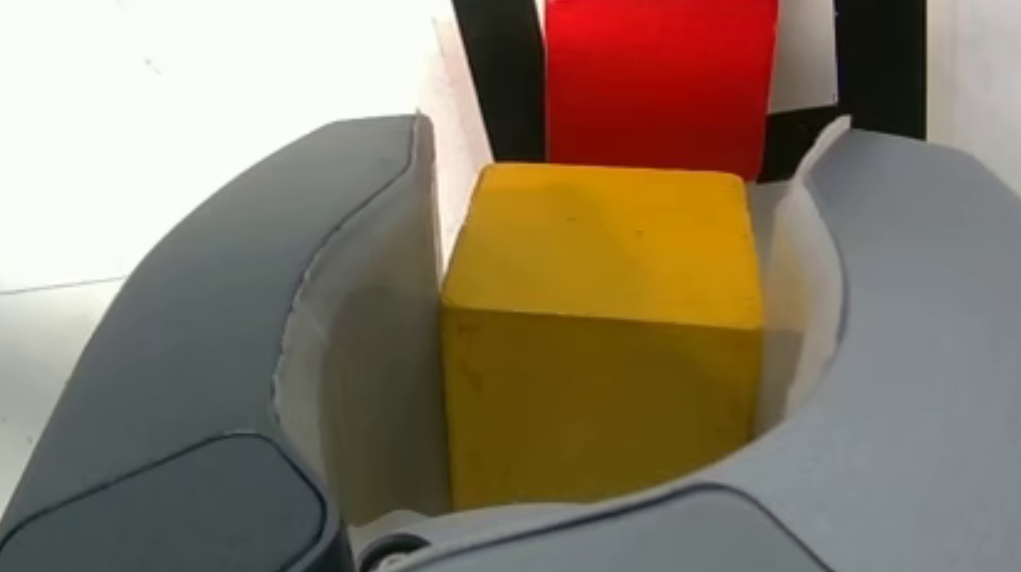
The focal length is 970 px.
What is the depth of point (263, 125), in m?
0.240
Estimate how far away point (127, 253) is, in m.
0.271
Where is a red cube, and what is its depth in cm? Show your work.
Location: (662, 13)
Endpoints: (546, 52), (774, 52)
Apparent size = 774 - 546 = 228 px
Physical size ≈ 3.9 cm
Distance = focal length · physical size / apparent size = 970 · 3.9 / 228 = 16.6 cm
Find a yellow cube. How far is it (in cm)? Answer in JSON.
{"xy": [600, 323], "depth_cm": 11.7}
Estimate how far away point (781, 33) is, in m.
0.207
